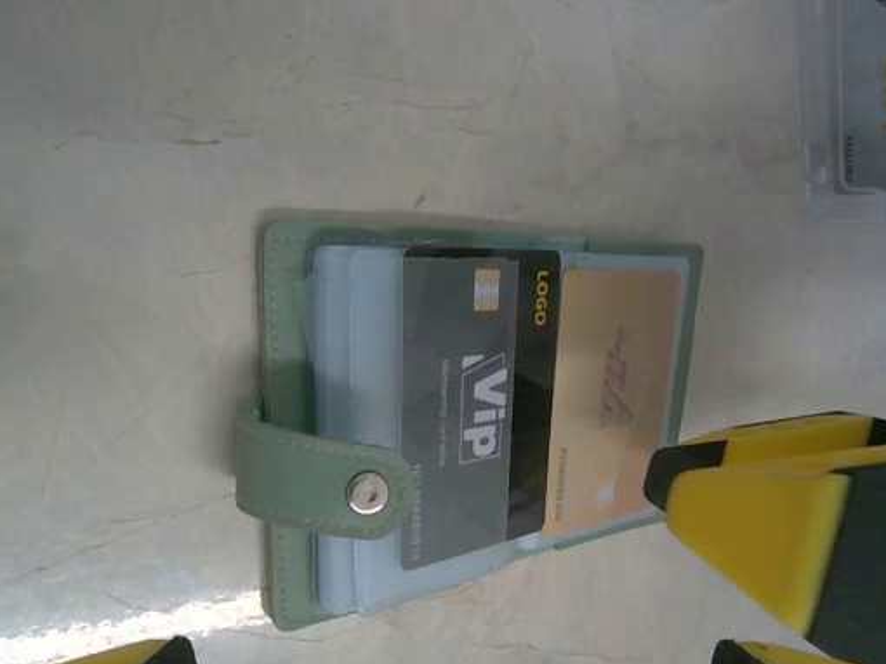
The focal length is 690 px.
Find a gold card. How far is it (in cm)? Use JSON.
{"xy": [619, 313], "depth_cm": 21.9}
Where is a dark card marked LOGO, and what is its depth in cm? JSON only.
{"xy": [483, 407], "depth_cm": 19.1}
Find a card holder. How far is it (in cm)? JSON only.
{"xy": [294, 477], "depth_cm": 14.9}
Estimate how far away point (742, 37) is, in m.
0.24
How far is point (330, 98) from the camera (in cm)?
15.8
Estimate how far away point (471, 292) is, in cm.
17.9
